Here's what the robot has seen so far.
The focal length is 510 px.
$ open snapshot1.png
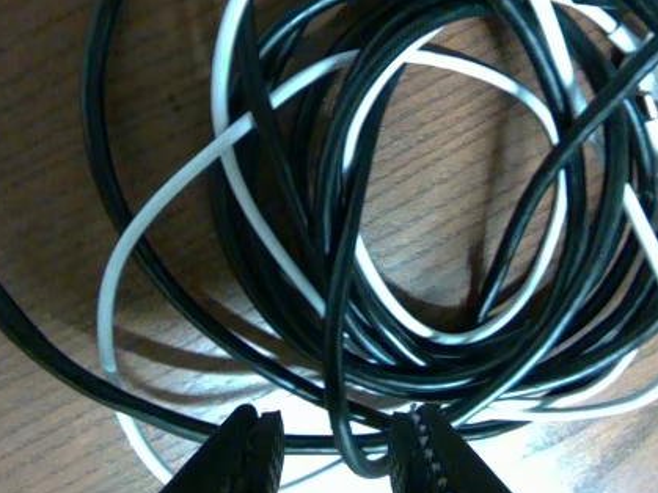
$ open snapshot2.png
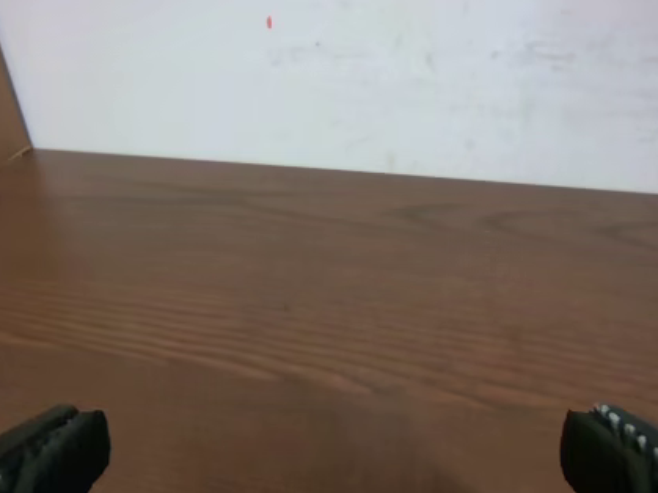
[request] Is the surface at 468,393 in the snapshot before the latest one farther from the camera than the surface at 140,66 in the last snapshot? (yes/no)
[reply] No.
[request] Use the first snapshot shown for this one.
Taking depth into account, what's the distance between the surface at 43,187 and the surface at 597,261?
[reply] 13.1 cm.
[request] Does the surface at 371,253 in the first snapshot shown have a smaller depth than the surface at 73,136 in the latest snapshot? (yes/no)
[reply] Yes.
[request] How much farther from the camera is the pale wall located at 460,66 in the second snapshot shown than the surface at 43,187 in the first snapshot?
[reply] 43.2 cm.
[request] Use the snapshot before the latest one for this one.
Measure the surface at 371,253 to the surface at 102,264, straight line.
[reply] 6.5 cm.
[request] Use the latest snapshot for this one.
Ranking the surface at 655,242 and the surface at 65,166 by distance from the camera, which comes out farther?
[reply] The surface at 65,166.
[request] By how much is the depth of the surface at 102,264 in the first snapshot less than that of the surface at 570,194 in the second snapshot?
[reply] 44.4 cm.
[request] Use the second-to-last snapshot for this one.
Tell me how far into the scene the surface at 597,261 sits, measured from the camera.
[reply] 12.3 cm.
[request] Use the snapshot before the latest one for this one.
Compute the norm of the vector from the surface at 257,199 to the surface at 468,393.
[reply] 7.0 cm.
